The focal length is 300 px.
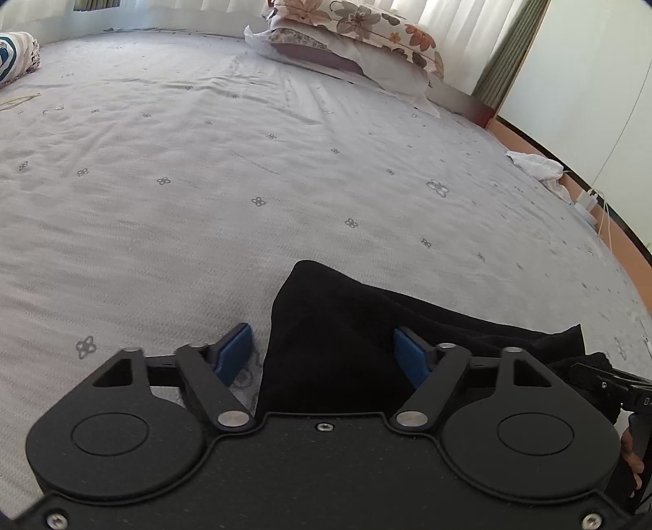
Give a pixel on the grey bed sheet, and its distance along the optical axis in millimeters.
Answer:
[203,183], 248 millimeters

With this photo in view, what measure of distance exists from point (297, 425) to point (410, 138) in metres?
0.666

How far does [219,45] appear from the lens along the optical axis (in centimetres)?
91.6

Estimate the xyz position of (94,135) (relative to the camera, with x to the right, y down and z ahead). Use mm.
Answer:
(-262, -136, 250)

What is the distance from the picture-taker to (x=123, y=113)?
30.6 centimetres

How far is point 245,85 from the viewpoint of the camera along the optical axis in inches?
20.94

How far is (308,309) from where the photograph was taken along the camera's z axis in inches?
6.41

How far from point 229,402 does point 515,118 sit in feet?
6.077

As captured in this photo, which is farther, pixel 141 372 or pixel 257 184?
pixel 257 184

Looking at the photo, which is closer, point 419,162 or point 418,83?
point 419,162

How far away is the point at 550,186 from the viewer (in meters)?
0.963

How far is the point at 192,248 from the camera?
7.56 inches

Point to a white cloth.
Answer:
[537, 162]

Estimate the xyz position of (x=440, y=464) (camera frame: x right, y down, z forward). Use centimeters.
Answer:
(2.2, 3.9, 4.4)

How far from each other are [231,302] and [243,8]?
1.557 m

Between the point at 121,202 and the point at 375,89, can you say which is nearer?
the point at 121,202

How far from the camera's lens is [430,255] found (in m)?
0.292

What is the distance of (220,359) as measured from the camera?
0.353ft

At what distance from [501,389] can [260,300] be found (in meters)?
0.146
